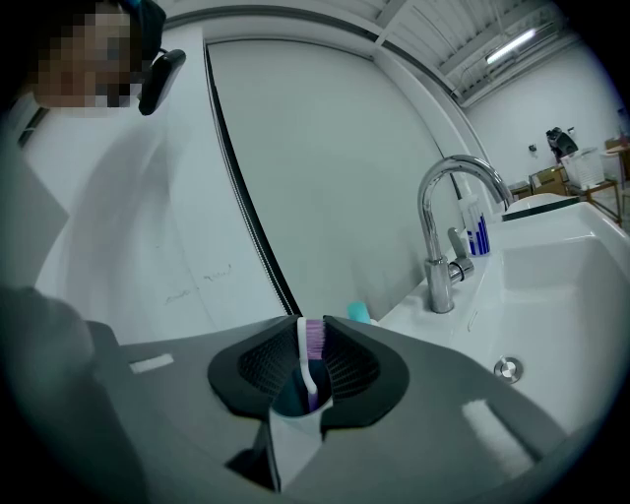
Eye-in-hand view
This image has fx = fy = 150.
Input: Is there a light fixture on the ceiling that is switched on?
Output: Yes, it is lit
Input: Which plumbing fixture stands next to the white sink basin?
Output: A chrome faucet
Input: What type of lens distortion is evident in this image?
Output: Wide-angle fisheye distortion
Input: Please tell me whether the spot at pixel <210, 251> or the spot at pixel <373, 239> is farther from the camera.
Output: the spot at pixel <373, 239>
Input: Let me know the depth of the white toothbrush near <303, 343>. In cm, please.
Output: 9.7 cm
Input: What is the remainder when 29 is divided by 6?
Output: The remainder when 29 is divided by 6 is 5.
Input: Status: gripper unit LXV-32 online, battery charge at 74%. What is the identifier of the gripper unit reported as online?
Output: The gripper unit reported as online is LXV-32.
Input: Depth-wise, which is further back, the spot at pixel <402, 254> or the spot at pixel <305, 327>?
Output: the spot at pixel <402, 254>
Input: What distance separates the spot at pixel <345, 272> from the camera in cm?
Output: 44.1 cm
